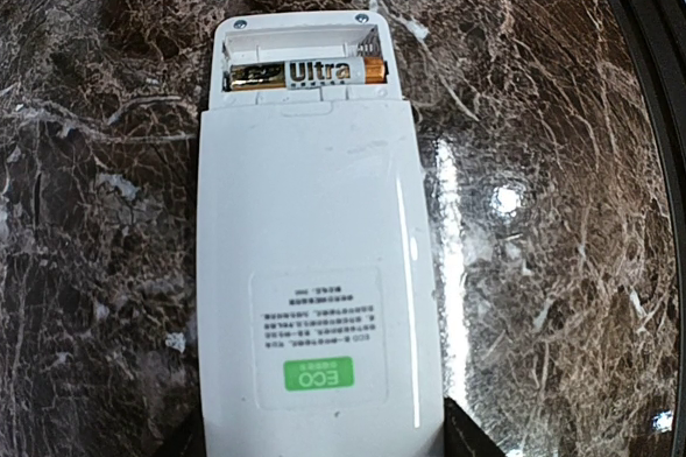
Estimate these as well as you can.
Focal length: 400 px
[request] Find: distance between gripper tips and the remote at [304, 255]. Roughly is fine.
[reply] 4 cm from the fingertips.
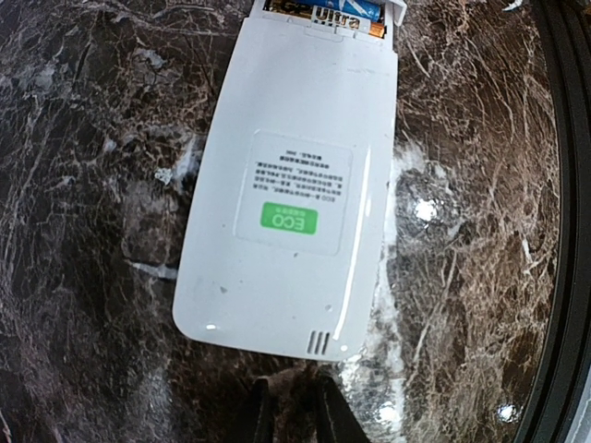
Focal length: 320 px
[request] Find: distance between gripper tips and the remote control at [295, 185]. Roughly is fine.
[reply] 6 cm from the fingertips.
